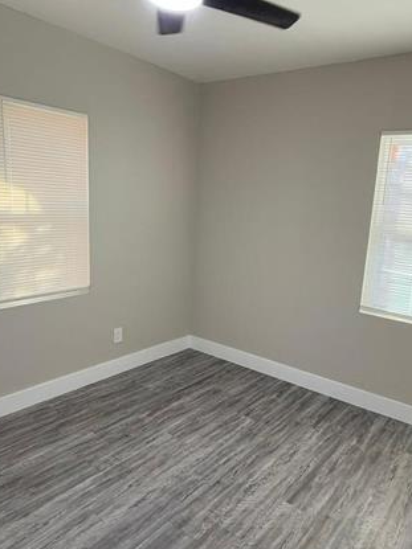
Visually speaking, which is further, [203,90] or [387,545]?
[203,90]

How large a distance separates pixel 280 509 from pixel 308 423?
3.06ft

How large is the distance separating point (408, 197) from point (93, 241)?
243 centimetres

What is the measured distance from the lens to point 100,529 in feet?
6.46

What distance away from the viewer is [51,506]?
6.96 ft

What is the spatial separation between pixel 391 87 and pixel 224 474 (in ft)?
9.30

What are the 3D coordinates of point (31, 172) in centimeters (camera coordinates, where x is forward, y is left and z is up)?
(292, 117, 69)

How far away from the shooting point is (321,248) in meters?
3.36

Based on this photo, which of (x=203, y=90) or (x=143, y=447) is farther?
(x=203, y=90)

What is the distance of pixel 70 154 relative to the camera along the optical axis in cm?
312

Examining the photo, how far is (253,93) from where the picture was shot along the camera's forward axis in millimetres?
3620

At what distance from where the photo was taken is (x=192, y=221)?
4187 millimetres

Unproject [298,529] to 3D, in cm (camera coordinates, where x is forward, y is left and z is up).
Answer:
(198, -47, -128)

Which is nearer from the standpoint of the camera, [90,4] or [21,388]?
[90,4]

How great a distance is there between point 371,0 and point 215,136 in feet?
6.50

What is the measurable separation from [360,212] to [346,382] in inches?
54.8

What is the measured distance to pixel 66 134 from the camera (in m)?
3.08

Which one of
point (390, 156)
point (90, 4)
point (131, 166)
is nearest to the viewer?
point (90, 4)

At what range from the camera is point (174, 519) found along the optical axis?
2.04 m

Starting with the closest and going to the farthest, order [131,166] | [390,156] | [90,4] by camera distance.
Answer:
[90,4] → [390,156] → [131,166]

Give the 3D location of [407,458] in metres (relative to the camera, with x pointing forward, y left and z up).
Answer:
(2.56, -1.33, -1.21)

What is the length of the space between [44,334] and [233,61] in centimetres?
255

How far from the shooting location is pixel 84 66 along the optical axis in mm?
3072
